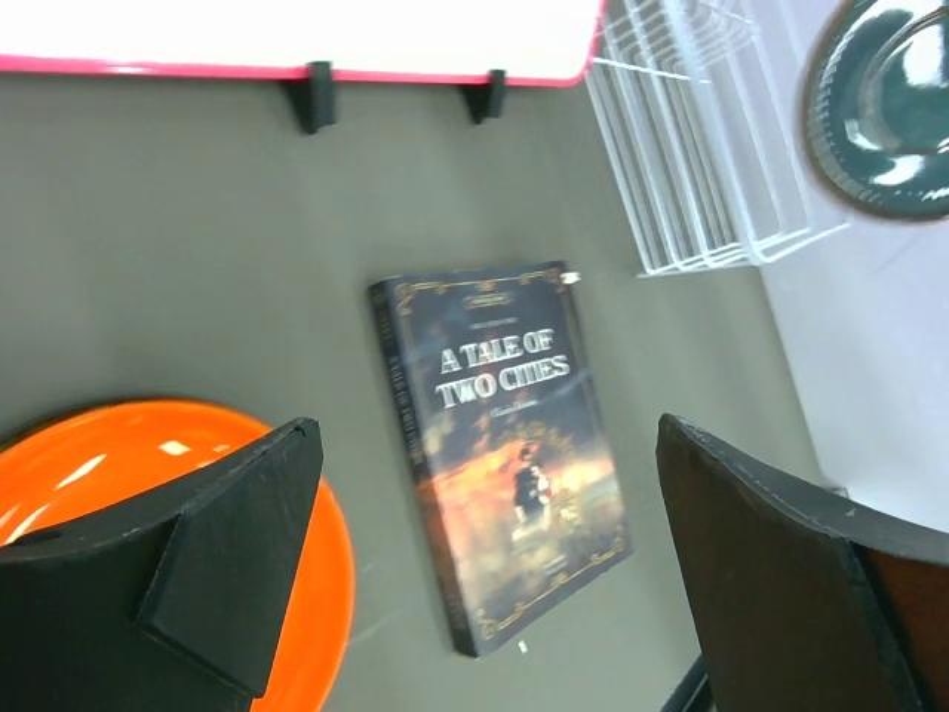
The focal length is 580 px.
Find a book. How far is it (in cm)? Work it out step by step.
Pixel: (512, 466)
Edge pixels: (468, 272), (543, 612)
Span in the image = √((543 − 468)² + (612 − 272)²) = 348 px
Real span ≈ 20.7 cm
Depth = focal length × real span ÷ span in the image = 580 × 20.7 ÷ 348 = 34.5 cm
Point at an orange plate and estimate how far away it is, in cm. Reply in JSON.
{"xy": [100, 456], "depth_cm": 21.3}
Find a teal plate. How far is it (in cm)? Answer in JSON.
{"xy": [878, 92], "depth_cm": 30.5}
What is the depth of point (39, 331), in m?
0.220
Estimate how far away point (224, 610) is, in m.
0.097
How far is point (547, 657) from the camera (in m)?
0.363
